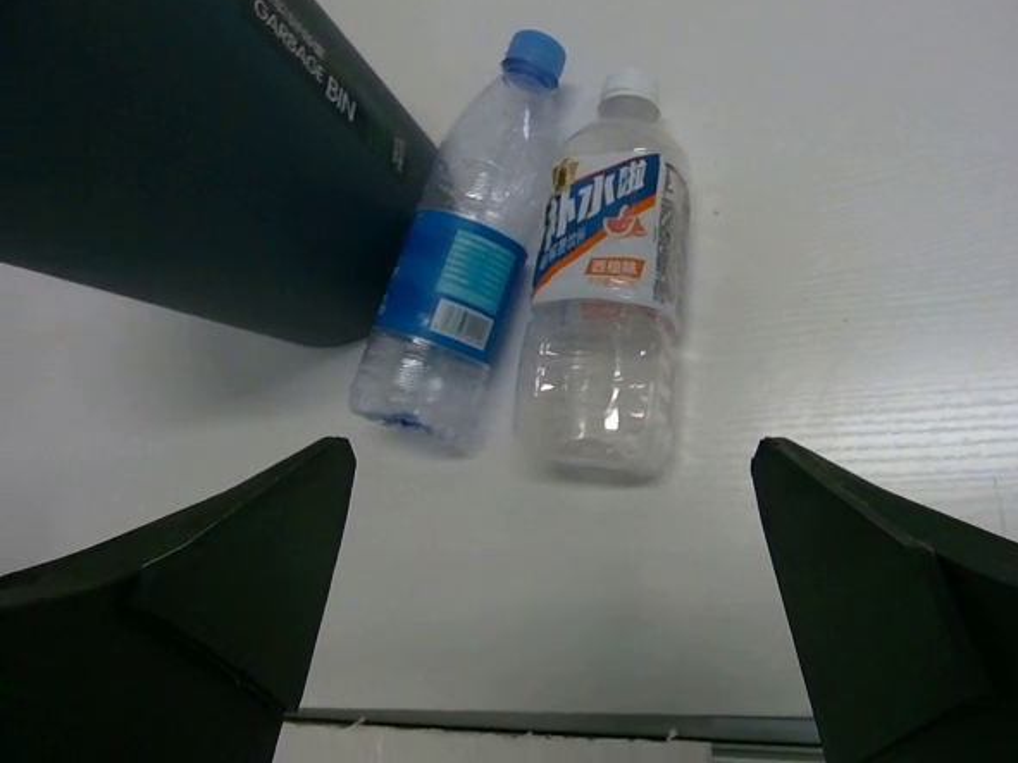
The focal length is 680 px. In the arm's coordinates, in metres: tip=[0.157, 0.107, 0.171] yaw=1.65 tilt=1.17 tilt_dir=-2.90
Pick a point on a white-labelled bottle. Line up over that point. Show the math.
White-labelled bottle: pixel (603, 290)
Spot straight below the gripper: (698, 508)
Offset right in the image: about -0.023 m
Offset up in the image: about 0.089 m
Image right, in the arm's axes = (cos(yaw), sin(yaw)) = (cos(1.65), sin(1.65)) = (-0.079, 0.997)
Image up, in the arm's axes = (-sin(yaw), cos(yaw)) = (-0.997, -0.079)
Move = offset right * image right + offset up * image up = -0.023 * (-0.079, 0.997) + 0.089 * (-0.997, -0.079) = (-0.087, -0.030) m
New position = tip + move = (0.157, 0.107) + (-0.087, -0.030) = (0.070, 0.077) m
Distance to move = sqrt((-0.087)^2 + (-0.030)^2) = 0.092 m
Lined up before moving (within 0.02 m)? 0.092 >= 0.02, so no
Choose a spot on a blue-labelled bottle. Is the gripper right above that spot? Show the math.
Blue-labelled bottle: pixel (452, 266)
Spot straight below the gripper: (698, 508)
Offset right in the image: about -0.099 m
Offset up in the image: about 0.114 m
Image right, in the arm's axes = (cos(yaw), sin(yaw)) = (cos(1.65), sin(1.65)) = (-0.079, 0.997)
Image up, in the arm's axes = (-sin(yaw), cos(yaw)) = (-0.997, -0.079)
Move = offset right * image right + offset up * image up = -0.099 * (-0.079, 0.997) + 0.114 * (-0.997, -0.079) = (-0.106, -0.108) m
New position = tip + move = (0.157, 0.107) + (-0.106, -0.108) = (0.051, -0.001) m
Distance to move = sqrt((-0.106)^2 + (-0.108)^2) = 0.151 m
Lined up (within 0.02 m)? 0.151 >= 0.02, so no
